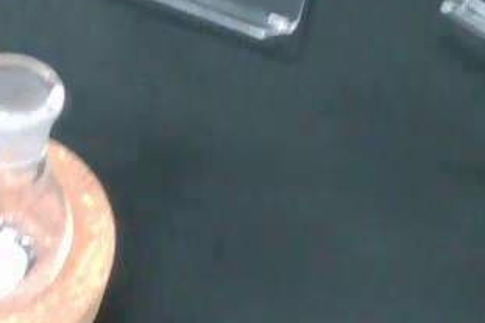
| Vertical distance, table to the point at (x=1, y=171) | 0.07 metres |
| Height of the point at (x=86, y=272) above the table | 0.03 metres |
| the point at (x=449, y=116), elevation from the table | 0.00 metres |
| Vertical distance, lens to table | 0.31 metres |
